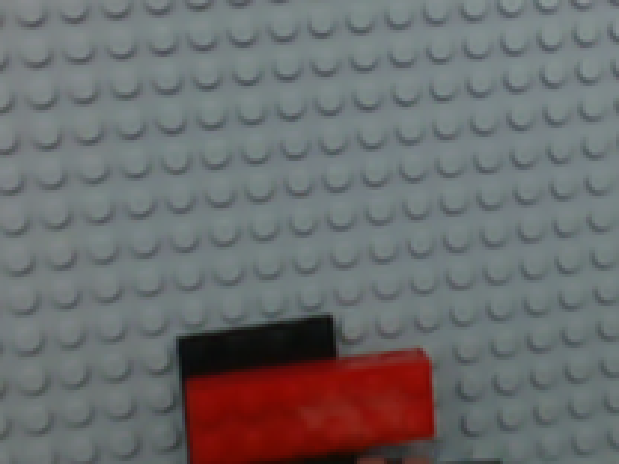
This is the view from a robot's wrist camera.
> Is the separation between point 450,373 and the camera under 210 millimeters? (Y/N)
N.
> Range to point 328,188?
278 millimeters.
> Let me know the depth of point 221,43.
270 millimeters.
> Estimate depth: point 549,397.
291 millimeters.
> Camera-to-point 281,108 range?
272 millimeters.
